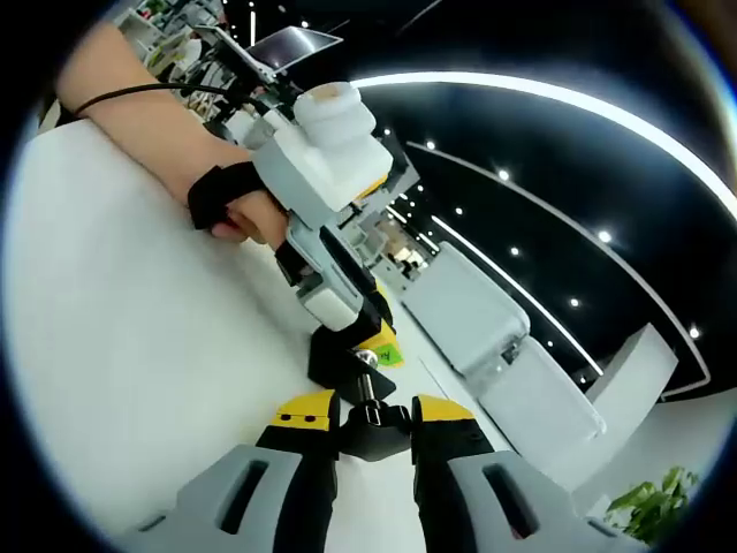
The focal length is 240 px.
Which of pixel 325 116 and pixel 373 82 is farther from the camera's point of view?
pixel 373 82

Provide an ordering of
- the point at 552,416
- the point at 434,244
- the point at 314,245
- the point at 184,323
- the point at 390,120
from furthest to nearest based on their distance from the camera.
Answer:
the point at 434,244 > the point at 390,120 > the point at 552,416 > the point at 314,245 > the point at 184,323

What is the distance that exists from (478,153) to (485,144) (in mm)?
277

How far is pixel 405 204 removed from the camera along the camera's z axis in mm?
5121

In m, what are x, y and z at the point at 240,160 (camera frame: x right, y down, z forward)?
(-0.090, -0.075, 0.124)

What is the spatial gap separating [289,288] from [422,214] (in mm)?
5159

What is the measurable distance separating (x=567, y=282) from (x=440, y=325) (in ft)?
12.749

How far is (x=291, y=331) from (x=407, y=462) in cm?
13.3

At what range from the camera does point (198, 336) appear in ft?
0.287

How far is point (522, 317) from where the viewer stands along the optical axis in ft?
2.050

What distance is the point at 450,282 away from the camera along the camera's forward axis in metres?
0.809

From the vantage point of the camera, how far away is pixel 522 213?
3.358 metres

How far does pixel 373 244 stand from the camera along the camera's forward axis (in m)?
3.585

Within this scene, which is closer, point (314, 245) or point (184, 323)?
point (184, 323)

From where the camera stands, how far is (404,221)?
5164 millimetres

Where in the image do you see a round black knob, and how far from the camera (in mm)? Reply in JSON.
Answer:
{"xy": [371, 422], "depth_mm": 90}

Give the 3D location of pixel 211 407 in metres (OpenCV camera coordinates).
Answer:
(-0.066, 0.051, 0.068)

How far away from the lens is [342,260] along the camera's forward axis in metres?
0.188
